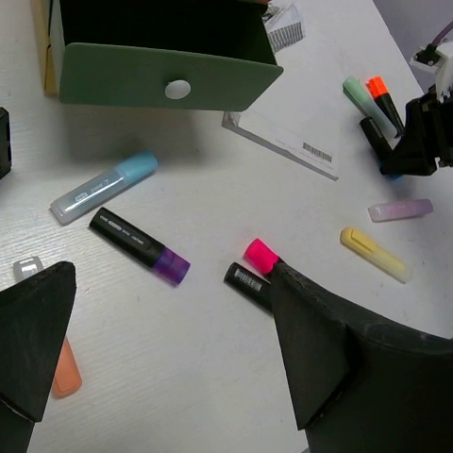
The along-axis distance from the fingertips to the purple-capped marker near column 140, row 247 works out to 5.1 in.
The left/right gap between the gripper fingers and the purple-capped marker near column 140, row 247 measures 1.5 in to the left.
